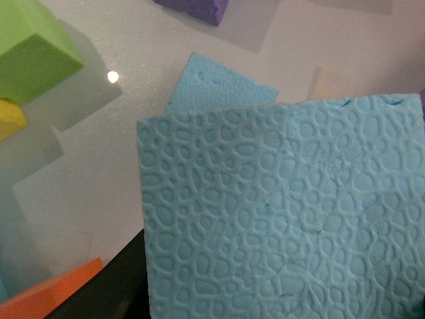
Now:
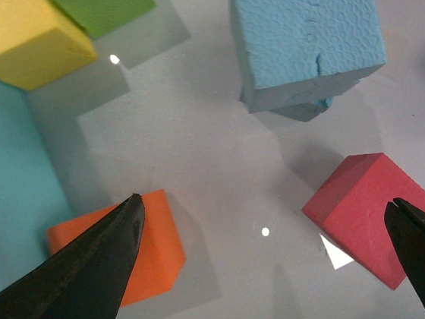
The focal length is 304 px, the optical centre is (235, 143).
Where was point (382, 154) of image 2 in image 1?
hidden
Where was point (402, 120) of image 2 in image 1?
hidden
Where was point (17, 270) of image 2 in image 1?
out of view
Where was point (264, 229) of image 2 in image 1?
hidden
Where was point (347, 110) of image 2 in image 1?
hidden
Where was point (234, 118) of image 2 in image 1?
hidden
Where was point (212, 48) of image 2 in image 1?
[144, 103]
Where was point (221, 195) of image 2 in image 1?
hidden
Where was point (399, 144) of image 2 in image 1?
hidden
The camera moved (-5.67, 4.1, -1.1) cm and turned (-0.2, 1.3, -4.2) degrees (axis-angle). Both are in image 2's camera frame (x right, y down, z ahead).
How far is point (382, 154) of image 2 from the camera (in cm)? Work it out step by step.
Same point in image 1: hidden, so can't triangulate
Depth by eye ≈ 18.3 cm
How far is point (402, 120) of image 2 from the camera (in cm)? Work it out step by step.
Same point in image 1: hidden, so can't triangulate
Depth by eye ≈ 24.7 cm
